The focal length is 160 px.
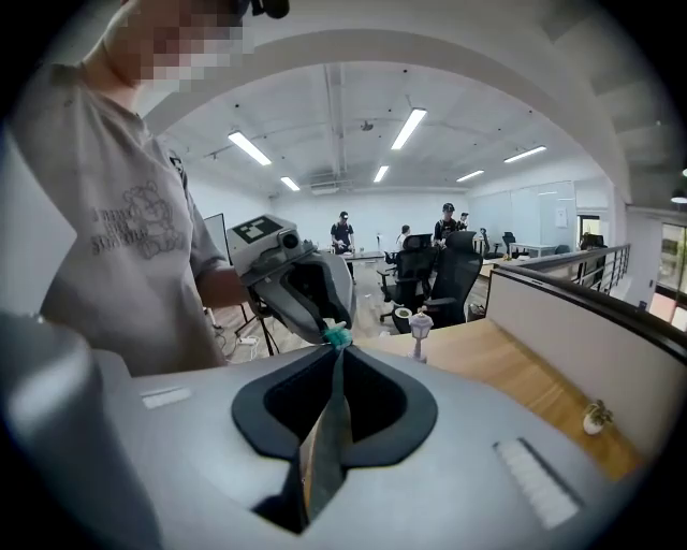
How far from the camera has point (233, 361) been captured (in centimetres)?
153.0

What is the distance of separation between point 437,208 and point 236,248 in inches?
266.18

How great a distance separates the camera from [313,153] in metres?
3.748

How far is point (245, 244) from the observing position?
0.592 ft

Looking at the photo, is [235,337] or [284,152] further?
[284,152]

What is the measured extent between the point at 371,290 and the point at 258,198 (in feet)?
15.849

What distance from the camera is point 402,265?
1609 millimetres

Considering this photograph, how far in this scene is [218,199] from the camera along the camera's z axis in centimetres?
326.8

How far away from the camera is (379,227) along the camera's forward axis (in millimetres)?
5638

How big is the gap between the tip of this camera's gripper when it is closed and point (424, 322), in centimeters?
45.0

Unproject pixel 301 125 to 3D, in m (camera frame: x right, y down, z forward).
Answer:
(-0.830, -2.866, 2.523)

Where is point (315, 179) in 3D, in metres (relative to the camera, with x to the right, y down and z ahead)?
(-0.993, -3.193, 5.274)

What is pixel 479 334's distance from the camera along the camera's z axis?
56.0 centimetres

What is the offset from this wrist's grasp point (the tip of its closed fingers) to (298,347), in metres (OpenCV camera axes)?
(-0.525, 0.880, 1.706)

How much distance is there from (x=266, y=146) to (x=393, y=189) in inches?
169.30

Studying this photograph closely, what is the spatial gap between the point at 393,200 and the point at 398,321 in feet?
17.213

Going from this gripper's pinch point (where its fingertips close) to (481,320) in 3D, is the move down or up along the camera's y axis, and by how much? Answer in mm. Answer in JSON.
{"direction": "down", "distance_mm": 200}

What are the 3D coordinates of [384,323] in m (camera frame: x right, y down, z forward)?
(0.584, 0.754, 2.173)

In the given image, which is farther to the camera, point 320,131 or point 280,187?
point 280,187

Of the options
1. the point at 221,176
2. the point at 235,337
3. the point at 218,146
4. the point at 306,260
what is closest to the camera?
the point at 306,260

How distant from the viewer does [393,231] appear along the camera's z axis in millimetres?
5637

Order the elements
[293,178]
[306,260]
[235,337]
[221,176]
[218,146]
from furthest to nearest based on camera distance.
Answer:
[293,178], [221,176], [218,146], [235,337], [306,260]

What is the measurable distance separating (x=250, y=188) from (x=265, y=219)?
5.779 metres

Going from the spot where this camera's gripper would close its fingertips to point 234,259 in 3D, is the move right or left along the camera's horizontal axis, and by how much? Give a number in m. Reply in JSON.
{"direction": "left", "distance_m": 0.121}

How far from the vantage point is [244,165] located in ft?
11.388

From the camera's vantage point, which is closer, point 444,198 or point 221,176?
point 221,176

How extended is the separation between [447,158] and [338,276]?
21.313ft
